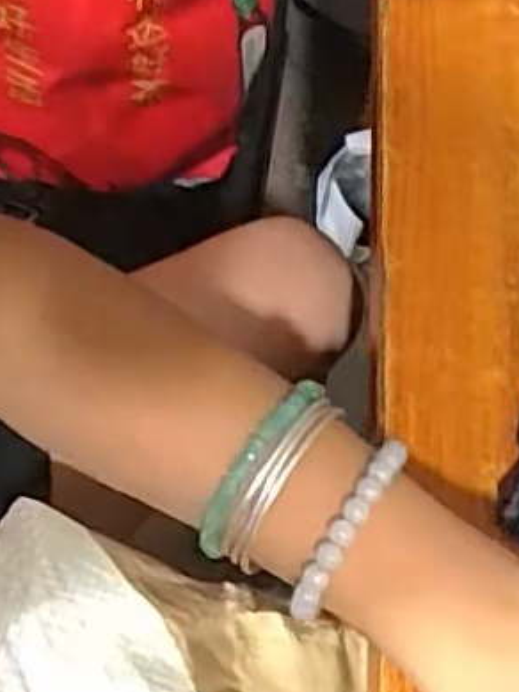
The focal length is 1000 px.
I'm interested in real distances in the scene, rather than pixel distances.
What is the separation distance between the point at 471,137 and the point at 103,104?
37.8 centimetres

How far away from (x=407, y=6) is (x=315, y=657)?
306 millimetres

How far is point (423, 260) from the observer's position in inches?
16.45

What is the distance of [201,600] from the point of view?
1.292ft

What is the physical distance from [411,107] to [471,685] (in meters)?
0.273

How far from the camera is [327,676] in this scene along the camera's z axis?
0.435 meters

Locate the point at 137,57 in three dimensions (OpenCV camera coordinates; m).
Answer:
(-0.082, -0.196, 0.680)

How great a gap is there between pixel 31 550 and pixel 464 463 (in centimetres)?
17.6

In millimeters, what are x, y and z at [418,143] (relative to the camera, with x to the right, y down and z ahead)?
(72, -91, 447)

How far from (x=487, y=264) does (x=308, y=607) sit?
0.187m

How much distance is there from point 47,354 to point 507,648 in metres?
0.156

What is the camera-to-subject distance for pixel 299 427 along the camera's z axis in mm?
298

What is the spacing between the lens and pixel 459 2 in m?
0.482

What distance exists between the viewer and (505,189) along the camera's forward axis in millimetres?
434

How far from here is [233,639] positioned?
0.414 meters

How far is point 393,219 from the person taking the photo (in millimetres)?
426

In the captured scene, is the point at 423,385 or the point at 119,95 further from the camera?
the point at 119,95

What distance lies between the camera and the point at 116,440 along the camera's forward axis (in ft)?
1.020

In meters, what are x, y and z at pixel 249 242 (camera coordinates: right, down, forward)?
(-0.004, -0.051, 0.497)
